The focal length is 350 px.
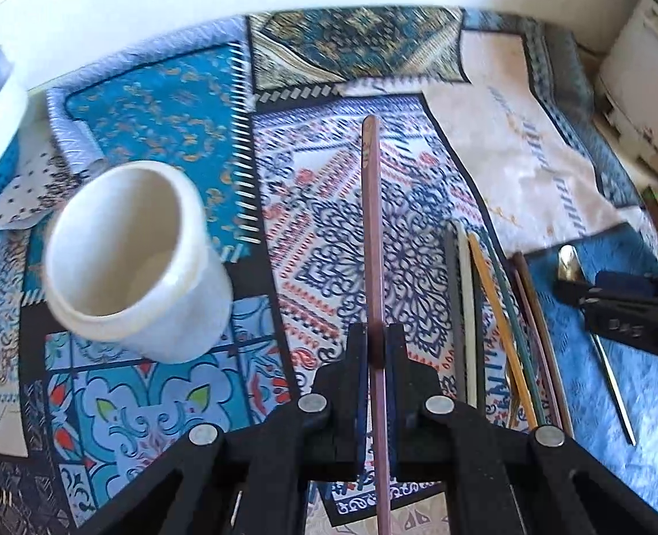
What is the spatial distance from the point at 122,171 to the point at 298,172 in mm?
147

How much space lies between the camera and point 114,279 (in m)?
0.189

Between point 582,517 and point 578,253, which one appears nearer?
point 582,517

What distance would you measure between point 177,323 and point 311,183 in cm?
15.6

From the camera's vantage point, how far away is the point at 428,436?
71mm

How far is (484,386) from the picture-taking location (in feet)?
0.673

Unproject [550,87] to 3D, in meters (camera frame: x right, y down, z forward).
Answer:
(0.271, -0.225, 0.335)

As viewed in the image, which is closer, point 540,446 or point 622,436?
point 540,446

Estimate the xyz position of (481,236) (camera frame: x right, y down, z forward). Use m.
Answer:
(0.116, -0.023, 0.253)

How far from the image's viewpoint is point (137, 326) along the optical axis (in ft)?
0.419

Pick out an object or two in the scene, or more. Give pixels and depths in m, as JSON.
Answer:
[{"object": "empty white cup", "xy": [133, 258], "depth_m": 0.202}, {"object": "spoon", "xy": [570, 264], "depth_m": 0.232}, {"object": "pink chopstick", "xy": [372, 221], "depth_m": 0.128}]

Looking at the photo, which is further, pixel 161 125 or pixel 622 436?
pixel 161 125

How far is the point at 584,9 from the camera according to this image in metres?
0.284

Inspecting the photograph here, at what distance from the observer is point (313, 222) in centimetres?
25.4

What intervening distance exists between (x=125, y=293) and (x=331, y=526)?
19.1 cm

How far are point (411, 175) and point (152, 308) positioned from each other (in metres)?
0.222

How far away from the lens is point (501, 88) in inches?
13.52

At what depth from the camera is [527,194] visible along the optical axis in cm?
27.3
